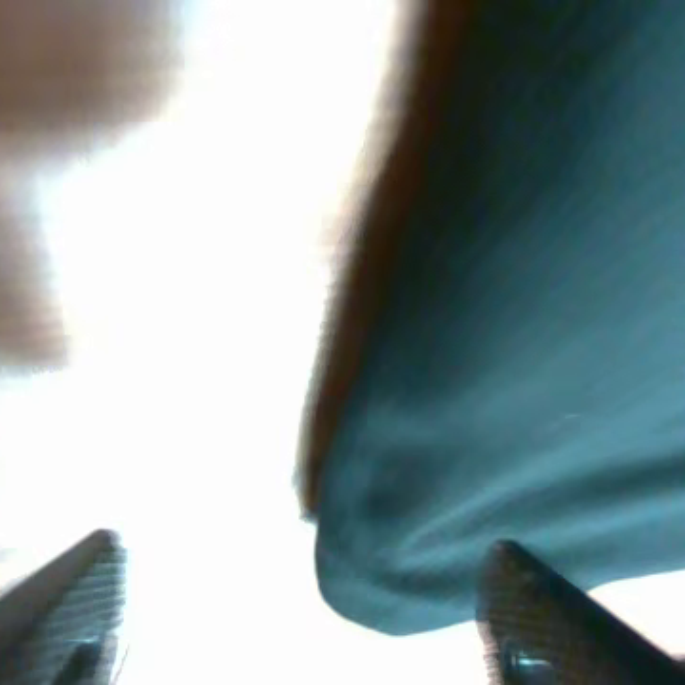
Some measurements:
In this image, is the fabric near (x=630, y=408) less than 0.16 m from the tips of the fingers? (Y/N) Y
